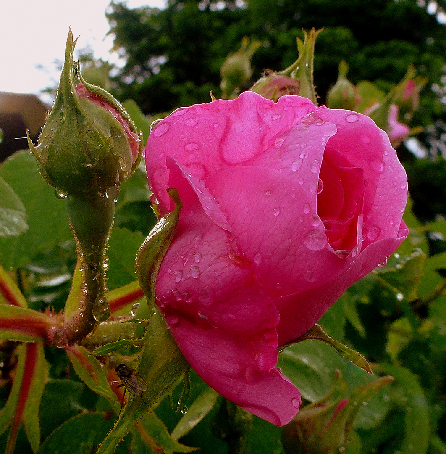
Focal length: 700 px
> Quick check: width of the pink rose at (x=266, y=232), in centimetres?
4.2 cm.
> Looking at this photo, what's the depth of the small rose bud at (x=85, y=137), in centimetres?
10.3 cm.
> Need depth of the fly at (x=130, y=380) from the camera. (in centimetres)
9.8 cm.
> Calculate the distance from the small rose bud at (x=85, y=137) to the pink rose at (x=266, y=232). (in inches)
1.2 in.
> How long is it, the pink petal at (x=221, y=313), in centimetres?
3.8 cm.
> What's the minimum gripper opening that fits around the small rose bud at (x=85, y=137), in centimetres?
1.6 cm.
